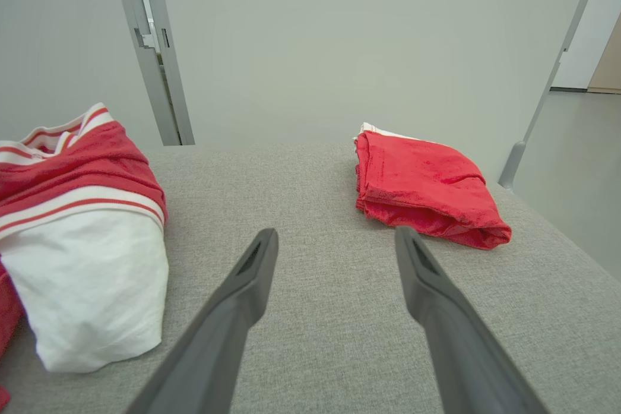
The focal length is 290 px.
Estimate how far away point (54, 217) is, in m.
0.173
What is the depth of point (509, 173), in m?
0.976
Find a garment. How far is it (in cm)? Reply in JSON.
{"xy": [421, 185], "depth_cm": 29.6}
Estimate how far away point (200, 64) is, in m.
0.646
